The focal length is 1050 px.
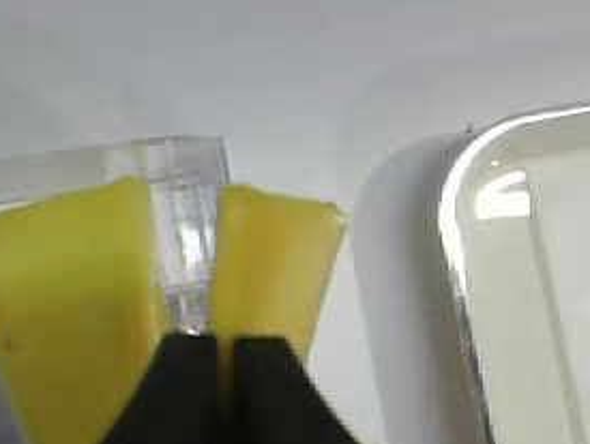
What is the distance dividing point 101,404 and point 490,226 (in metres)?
0.14

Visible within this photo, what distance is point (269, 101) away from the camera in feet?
1.00

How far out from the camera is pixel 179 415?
0.10 m

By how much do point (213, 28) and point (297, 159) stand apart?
1.80 inches

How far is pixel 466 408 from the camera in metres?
0.31

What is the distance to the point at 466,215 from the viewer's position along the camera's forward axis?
0.31 metres

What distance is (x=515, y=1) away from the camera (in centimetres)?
31.5

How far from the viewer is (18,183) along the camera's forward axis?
0.977 ft

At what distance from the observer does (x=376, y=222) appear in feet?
1.01

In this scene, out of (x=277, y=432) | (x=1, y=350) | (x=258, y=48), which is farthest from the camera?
(x=258, y=48)

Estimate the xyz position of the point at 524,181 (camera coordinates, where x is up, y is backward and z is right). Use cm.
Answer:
(1.2, -31.3, 6.7)

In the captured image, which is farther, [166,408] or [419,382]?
[419,382]

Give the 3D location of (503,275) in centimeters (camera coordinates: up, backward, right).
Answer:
(-1.5, -31.1, 6.0)

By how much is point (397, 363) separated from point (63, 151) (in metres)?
0.12

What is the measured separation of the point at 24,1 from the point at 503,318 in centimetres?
16.7

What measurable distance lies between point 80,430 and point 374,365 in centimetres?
11.1

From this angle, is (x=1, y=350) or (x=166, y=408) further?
(x=1, y=350)

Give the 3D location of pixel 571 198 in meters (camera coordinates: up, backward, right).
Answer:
(0.007, -0.314, 0.080)

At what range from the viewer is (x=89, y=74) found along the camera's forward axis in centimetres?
30.1

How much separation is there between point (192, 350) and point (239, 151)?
0.20m

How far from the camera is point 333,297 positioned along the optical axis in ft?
1.01

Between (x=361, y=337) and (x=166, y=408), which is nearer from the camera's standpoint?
(x=166, y=408)

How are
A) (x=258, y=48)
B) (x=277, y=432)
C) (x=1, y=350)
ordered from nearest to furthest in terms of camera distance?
(x=277, y=432) < (x=1, y=350) < (x=258, y=48)
